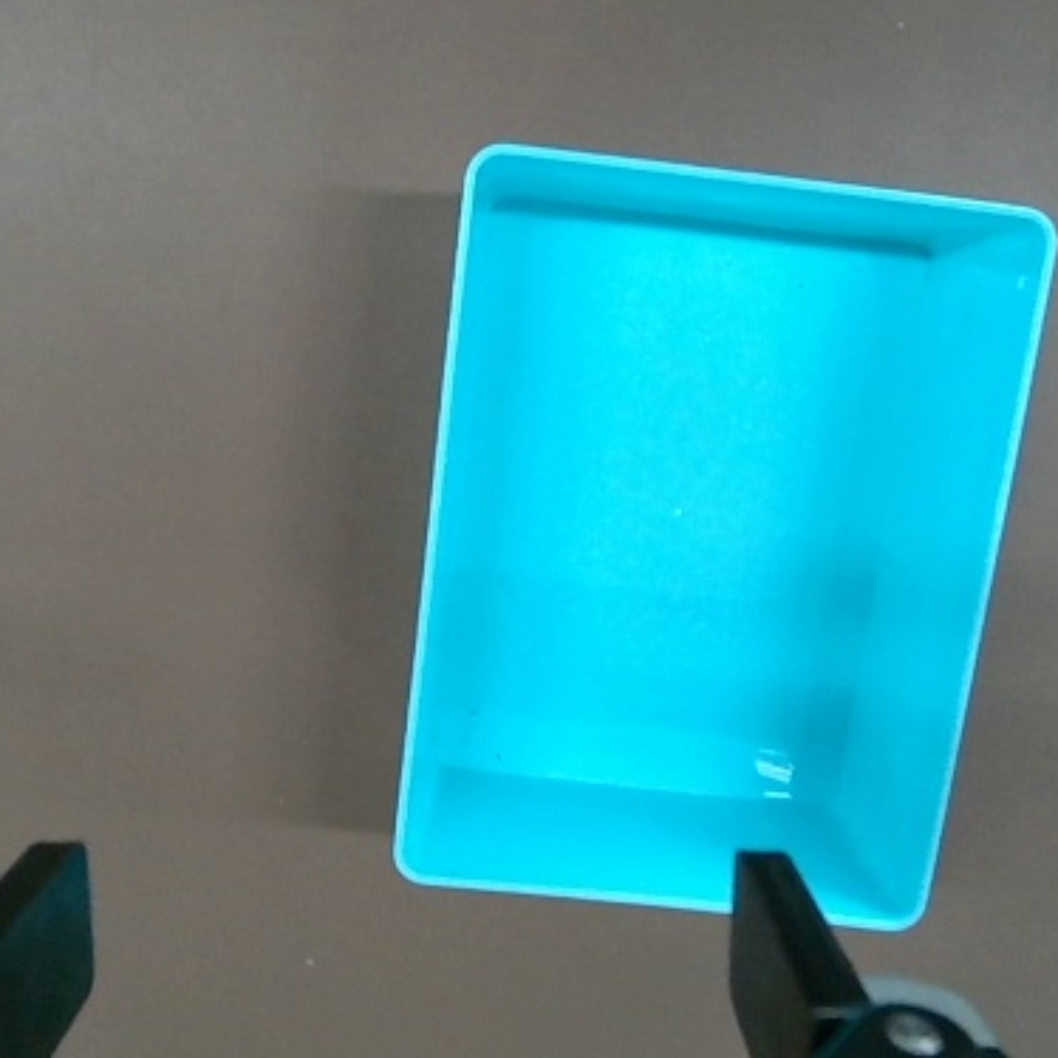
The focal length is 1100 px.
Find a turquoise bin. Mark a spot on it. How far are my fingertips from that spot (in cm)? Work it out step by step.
Where the fingertips would meet: pixel (421, 875), depth: about 16.4 cm
Turquoise bin: pixel (734, 388), depth: about 55.2 cm
Ahead = object depth - fingertip depth = 55.2 - 16.4 = 38.8 cm
Right of the fingertips: about 13.2 cm
Down from the fingertips: about -10.4 cm
Total distance = sqrt(ahead^2 + right^2 + down^2) = sqrt(38.8^2 + 13.2^2 + (-10.4)^2) = 42.3 cm
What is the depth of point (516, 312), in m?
0.546
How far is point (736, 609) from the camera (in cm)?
57.0
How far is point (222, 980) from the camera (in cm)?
60.5
